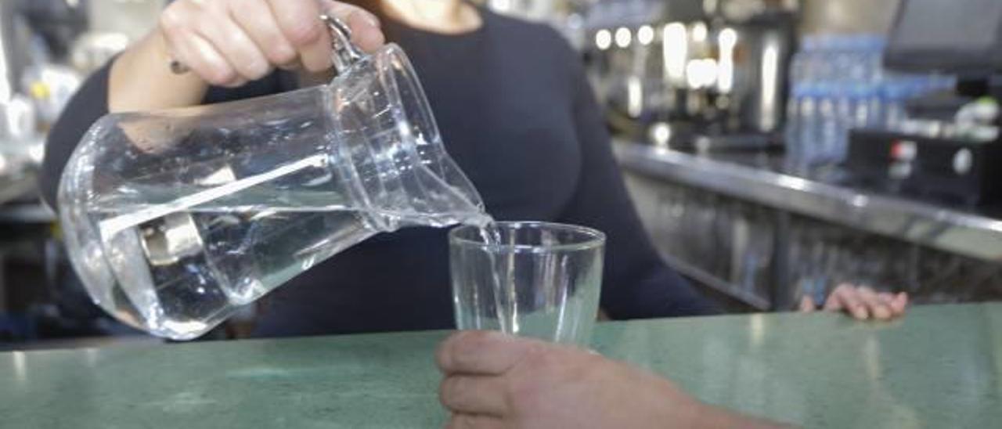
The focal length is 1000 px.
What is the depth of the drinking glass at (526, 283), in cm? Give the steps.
Edges: (451, 283), (601, 283)
Physical size: about 7.6 cm
Size in the image = 601 - 451 = 150 px
Depth = focal length * physical size / size in the image = 1000 * 7.6 / 150 = 50.7 cm
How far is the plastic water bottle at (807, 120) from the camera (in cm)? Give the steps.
Edges: (810, 83), (803, 168)
Physical size: about 22.0 cm
Size in the image = sqrt((810 - 803)^2 + (168 - 83)^2) = 85 px
Depth = focal length * physical size / size in the image = 1000 * 22.0 / 85 = 258.8 cm
